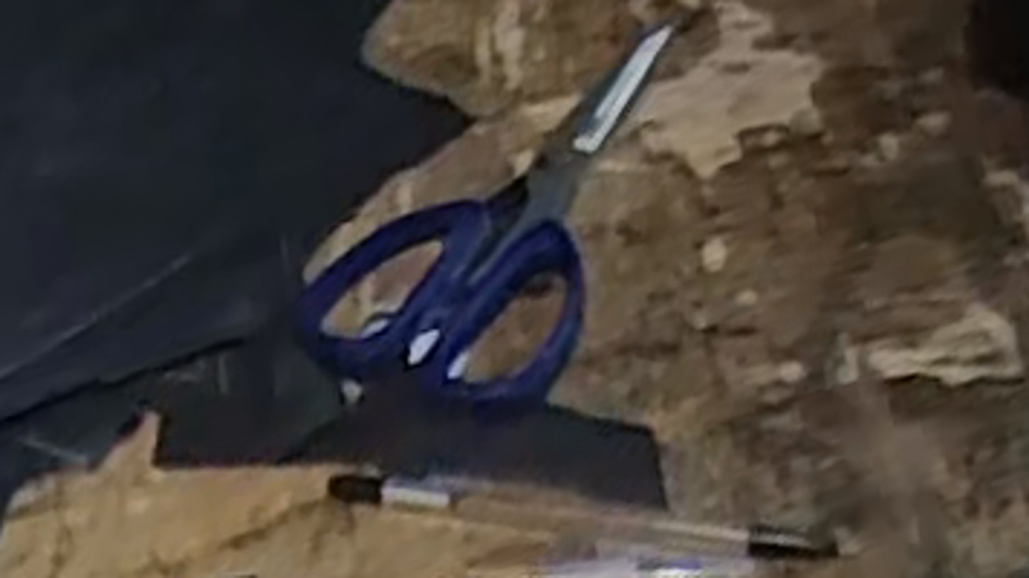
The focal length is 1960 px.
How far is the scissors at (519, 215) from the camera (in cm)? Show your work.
Opposite edges: (299, 302), (690, 20)
Physical span across the view ≈ 15.3 cm
Span in pixels = √((690 - 299)² + (302 - 20)²) = 482 px
Distance from the camera = focal length · physical span / span in pixels = 1960 · 15.3 / 482 = 62.2 cm
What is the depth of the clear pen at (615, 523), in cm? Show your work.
Opposite edges: (327, 481), (842, 552)
Physical span across the view ≈ 14.1 cm
Span in pixels = √((842 - 327)² + (552 - 481)²) = 520 px
Distance from the camera = focal length · physical span / span in pixels = 1960 · 14.1 / 520 = 53.1 cm
